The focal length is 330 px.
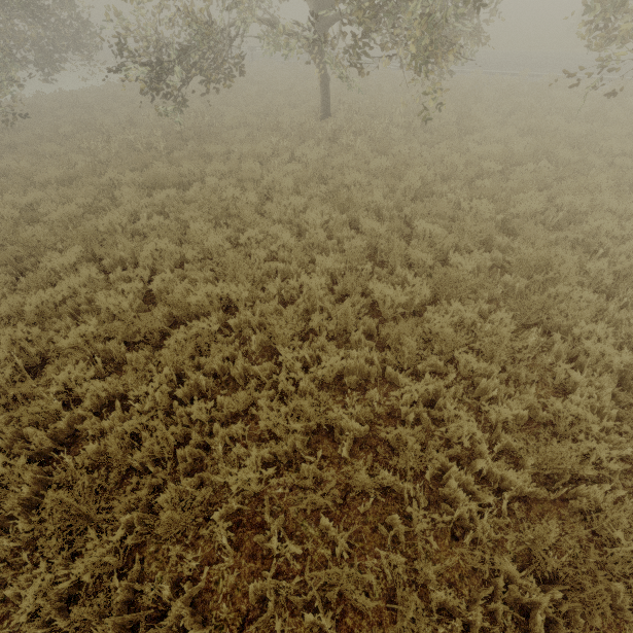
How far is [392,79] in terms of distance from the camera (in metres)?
17.5

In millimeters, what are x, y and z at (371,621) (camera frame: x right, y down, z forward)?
(495, 2771, 2975)

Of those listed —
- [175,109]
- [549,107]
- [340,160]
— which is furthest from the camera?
[549,107]

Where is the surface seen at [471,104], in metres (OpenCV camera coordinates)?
(6.42, -8.76, 13.75)

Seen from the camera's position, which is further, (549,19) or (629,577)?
(549,19)

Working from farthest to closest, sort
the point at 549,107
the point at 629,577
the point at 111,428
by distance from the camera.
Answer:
the point at 549,107, the point at 111,428, the point at 629,577

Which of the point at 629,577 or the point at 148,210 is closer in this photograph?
the point at 629,577

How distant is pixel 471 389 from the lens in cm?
462

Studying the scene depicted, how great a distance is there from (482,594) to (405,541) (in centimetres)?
73

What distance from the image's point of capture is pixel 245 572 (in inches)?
129

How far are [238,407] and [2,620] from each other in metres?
2.90

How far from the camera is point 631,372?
4.43 metres

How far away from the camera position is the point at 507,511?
3544 mm

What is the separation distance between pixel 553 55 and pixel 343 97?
1516cm

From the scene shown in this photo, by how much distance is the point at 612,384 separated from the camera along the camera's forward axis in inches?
164

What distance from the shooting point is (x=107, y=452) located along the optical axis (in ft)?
13.6

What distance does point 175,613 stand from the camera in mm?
2839

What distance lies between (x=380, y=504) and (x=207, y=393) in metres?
2.68

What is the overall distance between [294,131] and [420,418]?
40.1 feet

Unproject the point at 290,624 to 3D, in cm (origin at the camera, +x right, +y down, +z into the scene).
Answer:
(-24, 281, 298)

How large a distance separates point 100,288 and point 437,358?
21.1 feet

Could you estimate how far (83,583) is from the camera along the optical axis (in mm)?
3275

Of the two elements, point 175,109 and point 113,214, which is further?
point 175,109
